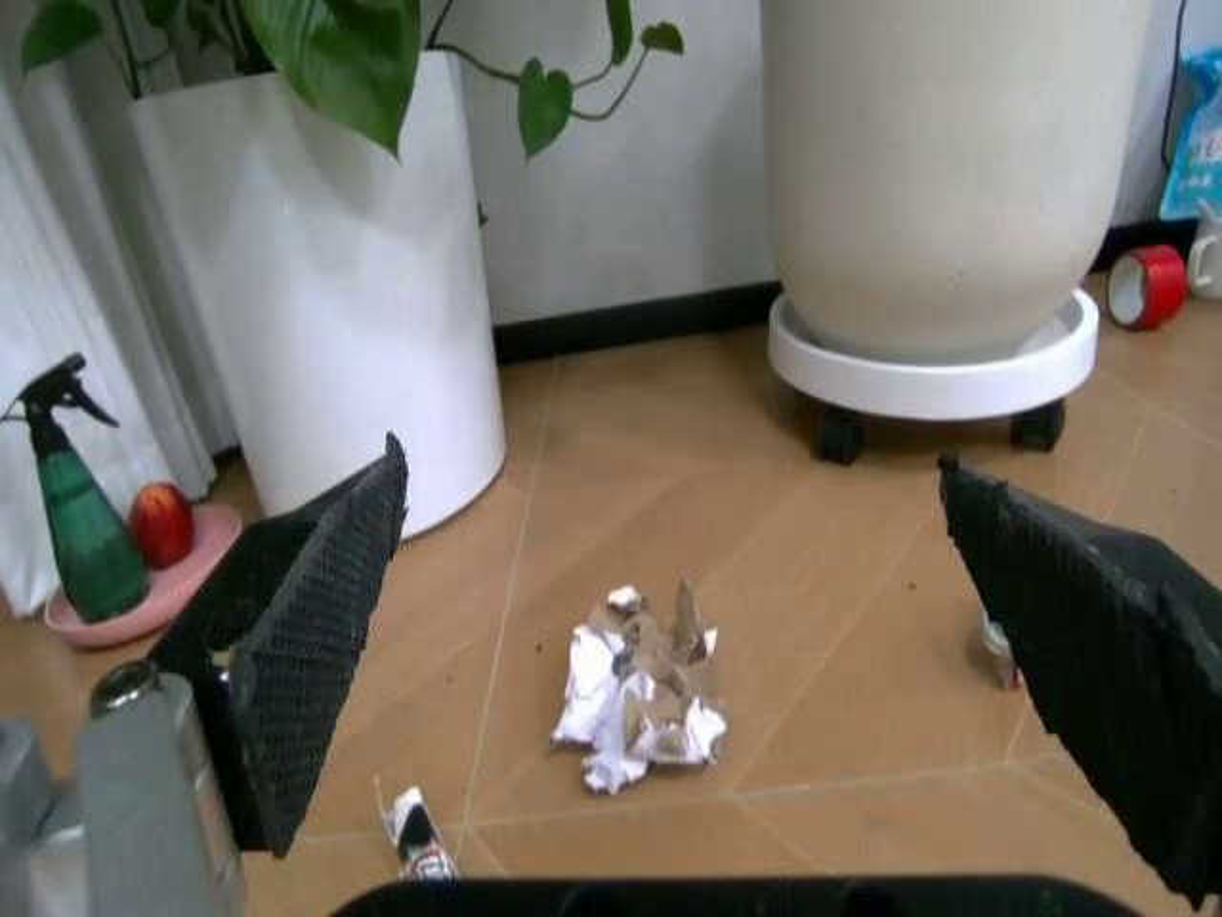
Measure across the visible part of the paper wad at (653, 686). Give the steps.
Real size ≈ 12.0 cm
Edges: (567, 696), (709, 680)
Size in pixels = √((709 - 567)² + (696 - 680)²) = 143 px
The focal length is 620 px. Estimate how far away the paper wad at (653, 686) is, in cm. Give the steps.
Distance from the camera = focal length · real size / size in pixels = 620 · 12.0 / 143 = 52.0 cm
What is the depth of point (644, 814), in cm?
45.7
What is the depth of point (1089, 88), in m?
0.58
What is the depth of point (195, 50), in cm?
73.7
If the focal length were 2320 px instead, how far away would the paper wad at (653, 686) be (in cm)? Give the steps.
Distance from the camera = focal length · real size / size in pixels = 2320 · 12.0 / 143 = 194.7 cm
